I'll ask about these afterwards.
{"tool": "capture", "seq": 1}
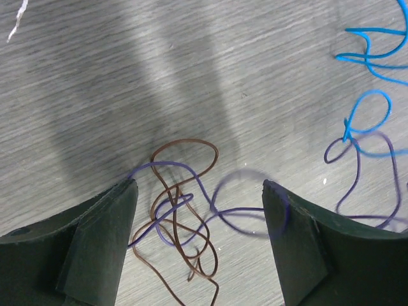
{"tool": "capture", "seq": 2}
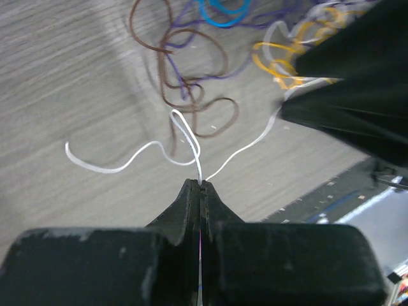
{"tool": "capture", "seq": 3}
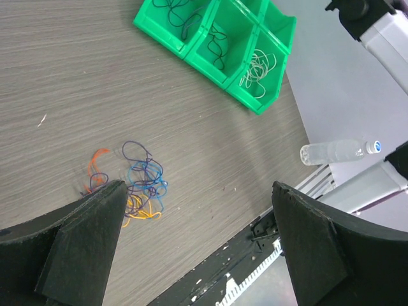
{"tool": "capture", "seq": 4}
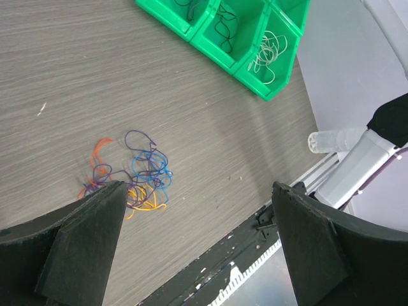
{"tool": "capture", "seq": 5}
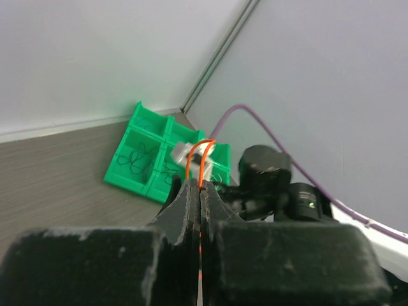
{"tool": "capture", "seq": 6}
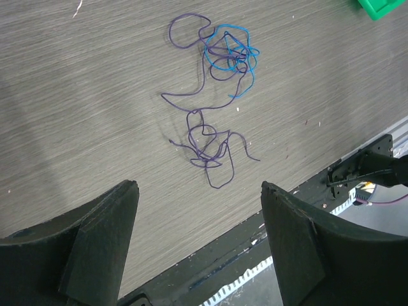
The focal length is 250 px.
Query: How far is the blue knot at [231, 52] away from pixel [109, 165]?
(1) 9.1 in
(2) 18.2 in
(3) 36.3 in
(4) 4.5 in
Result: (1) 9.1 in
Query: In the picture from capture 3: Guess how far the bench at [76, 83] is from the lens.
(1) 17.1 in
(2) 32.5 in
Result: (1) 17.1 in
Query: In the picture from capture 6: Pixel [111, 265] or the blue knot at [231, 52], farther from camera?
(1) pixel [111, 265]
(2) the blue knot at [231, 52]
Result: (2) the blue knot at [231, 52]
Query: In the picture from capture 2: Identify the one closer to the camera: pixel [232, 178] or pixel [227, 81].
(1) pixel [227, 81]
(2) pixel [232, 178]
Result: (1) pixel [227, 81]
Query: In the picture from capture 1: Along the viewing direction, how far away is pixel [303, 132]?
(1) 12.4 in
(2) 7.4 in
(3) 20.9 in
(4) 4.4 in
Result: (2) 7.4 in
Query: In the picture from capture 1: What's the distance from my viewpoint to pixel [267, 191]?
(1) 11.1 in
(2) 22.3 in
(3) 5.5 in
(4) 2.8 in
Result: (3) 5.5 in
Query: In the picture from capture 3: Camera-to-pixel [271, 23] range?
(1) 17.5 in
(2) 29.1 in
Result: (2) 29.1 in
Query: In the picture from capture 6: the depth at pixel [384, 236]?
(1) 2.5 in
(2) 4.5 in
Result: (1) 2.5 in
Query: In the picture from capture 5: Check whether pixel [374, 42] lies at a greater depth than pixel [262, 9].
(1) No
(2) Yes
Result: (1) No
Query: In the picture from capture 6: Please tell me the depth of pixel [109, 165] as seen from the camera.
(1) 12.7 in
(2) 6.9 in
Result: (1) 12.7 in
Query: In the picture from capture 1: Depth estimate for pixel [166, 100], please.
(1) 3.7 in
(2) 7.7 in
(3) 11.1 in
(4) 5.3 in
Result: (4) 5.3 in
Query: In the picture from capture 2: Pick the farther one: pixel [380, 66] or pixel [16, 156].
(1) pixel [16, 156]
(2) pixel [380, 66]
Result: (1) pixel [16, 156]
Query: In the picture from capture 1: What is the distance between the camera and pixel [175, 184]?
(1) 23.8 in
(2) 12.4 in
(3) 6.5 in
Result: (3) 6.5 in
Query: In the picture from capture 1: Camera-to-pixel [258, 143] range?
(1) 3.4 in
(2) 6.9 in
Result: (2) 6.9 in
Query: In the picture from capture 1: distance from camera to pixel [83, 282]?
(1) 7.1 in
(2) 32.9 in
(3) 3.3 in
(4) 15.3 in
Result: (3) 3.3 in
